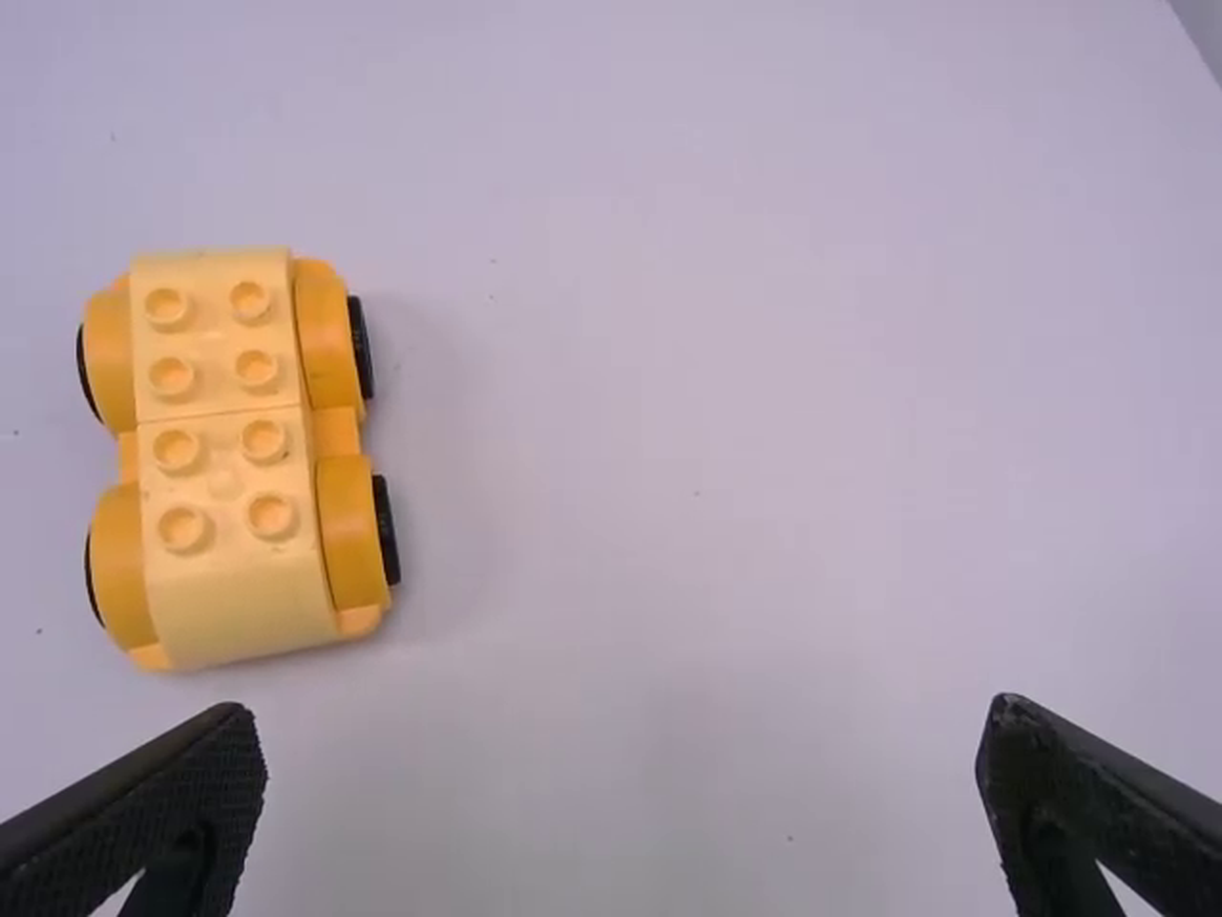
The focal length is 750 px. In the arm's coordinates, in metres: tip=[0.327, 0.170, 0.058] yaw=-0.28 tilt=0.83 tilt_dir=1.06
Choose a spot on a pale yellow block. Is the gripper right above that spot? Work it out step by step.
Pale yellow block: at (235, 574)
Going straight down, the gripper lands at: (526, 740)
Error right in the image: about -0.063 m
Error up in the image: about 0.031 m
Image right, in the arm's axes = (cos(yaw), sin(yaw)) = (cos(-0.28), sin(-0.28)) = (0.961, -0.276)
Image up, in the arm's axes = (-sin(yaw), cos(yaw)) = (0.276, 0.961)
Move = error right * image right + error up * image up = -0.063 * (0.961, -0.276) + 0.031 * (0.276, 0.961) = (-0.052, 0.047) m
New position = tip + move = (0.327, 0.170) + (-0.052, 0.047) = (0.275, 0.217) m
Distance to move = sqrt((-0.052)^2 + 0.047^2) = 0.070 m
Lined up (within 0.02 m)? 0.070 >= 0.02, so no
